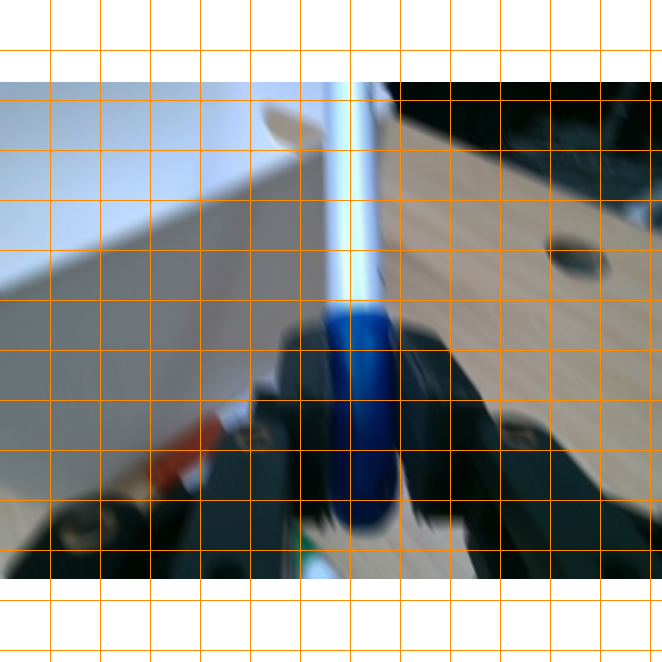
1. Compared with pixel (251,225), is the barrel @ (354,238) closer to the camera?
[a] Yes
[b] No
[a] Yes
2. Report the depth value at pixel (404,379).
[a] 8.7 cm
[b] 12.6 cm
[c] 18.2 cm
[a] 8.7 cm
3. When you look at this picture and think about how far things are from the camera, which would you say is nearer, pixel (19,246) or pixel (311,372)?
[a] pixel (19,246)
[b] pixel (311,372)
[b] pixel (311,372)
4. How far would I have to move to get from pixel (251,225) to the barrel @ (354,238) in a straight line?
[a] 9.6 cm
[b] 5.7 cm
[a] 9.6 cm
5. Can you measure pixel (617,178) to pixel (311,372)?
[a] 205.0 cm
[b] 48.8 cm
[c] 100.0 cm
[a] 205.0 cm
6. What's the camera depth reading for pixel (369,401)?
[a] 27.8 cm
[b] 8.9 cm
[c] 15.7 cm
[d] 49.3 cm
[b] 8.9 cm
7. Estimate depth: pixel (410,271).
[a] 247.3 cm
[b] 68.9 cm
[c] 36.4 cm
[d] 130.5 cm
[c] 36.4 cm
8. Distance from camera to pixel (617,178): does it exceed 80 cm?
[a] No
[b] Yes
[b] Yes
